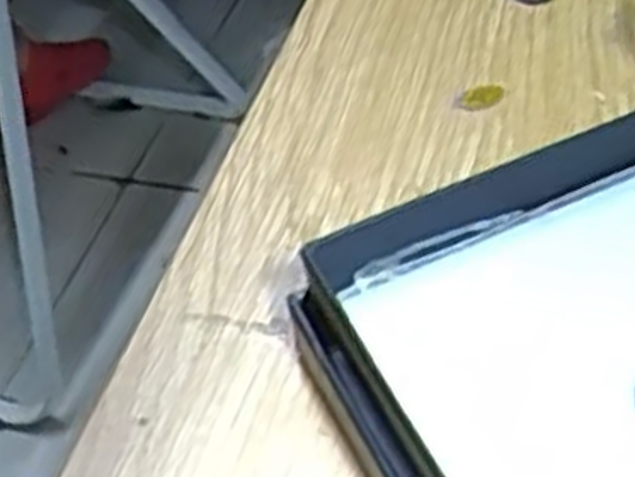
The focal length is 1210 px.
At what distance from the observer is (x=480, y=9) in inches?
11.63

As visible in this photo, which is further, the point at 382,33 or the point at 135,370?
the point at 382,33

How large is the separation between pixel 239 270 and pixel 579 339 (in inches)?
2.65

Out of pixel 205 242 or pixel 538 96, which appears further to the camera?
pixel 538 96

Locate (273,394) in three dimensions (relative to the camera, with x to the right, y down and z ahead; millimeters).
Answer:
(-8, 27, 216)

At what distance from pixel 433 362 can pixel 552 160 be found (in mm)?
42

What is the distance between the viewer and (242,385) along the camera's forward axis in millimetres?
219

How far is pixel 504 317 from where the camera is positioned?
0.217 m

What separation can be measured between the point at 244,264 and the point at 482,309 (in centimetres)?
5.0

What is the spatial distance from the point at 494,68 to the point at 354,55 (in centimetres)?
3.3

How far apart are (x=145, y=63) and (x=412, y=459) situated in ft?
4.589

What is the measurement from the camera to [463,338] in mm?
218

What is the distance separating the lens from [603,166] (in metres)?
0.221

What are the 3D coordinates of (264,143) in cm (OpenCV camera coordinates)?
(-1.1, -2.1, 26.5)

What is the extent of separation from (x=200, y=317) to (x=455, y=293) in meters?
0.049

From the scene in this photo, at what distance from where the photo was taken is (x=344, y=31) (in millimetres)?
293

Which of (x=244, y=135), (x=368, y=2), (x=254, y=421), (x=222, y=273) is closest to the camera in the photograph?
(x=254, y=421)

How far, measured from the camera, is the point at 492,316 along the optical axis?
21.7 cm

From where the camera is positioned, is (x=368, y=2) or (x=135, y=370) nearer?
(x=135, y=370)

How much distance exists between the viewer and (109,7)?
1531 mm

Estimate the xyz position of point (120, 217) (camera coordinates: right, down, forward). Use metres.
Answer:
(-0.221, -0.024, 1.389)

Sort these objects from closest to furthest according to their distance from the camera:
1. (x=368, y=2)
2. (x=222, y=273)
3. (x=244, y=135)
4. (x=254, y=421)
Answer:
(x=254, y=421) < (x=222, y=273) < (x=244, y=135) < (x=368, y=2)

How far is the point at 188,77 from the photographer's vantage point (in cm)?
143.7
